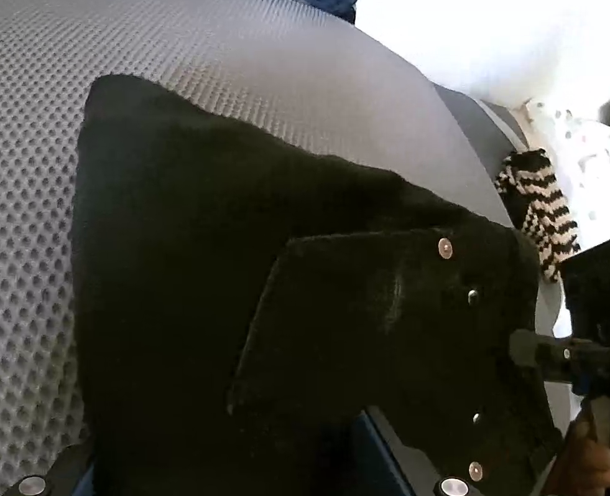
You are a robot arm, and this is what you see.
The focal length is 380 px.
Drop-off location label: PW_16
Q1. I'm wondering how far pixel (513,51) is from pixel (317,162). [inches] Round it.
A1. Just about 30 in.

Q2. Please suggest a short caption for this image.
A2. Folded dark garment on grey surface

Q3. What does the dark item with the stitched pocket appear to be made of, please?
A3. Fabric, possibly denim

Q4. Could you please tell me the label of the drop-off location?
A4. PW_16

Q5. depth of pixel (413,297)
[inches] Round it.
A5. 6 in from the camera.

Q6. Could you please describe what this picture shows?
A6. A dark folded garment with a pocket and metal studs lies on a grey textured surface, with parts of a gripper visible at the edges and a striped fabric item in the background.

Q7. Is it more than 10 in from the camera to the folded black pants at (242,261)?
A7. No.

